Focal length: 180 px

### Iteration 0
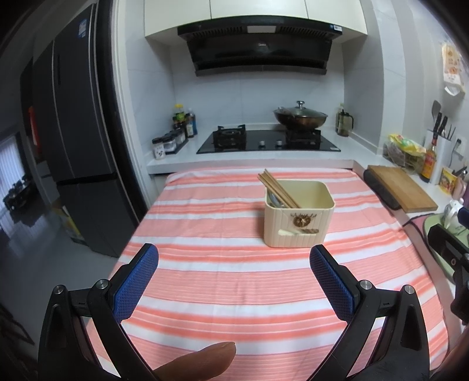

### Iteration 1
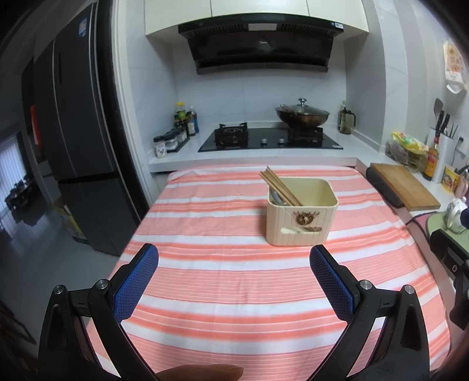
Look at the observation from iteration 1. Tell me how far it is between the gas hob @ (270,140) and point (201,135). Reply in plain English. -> It comes to 481 mm.
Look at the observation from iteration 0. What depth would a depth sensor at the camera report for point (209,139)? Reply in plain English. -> Roughly 1083 mm.
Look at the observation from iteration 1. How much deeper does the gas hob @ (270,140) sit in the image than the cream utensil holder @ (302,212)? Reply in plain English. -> Just about 587 mm.
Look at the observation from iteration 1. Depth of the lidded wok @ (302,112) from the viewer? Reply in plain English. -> Roughly 841 mm from the viewpoint.
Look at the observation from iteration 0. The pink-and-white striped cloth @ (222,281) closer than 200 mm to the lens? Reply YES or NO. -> NO
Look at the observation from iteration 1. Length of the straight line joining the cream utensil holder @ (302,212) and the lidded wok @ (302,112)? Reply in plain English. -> 708 mm or so.
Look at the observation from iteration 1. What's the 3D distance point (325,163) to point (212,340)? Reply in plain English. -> Roughly 788 mm in a straight line.
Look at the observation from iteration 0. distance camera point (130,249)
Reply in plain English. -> The depth is 452 mm.
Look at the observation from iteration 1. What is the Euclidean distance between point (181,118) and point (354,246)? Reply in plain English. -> My estimate is 1182 mm.
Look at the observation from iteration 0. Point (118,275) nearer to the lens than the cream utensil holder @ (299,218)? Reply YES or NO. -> YES
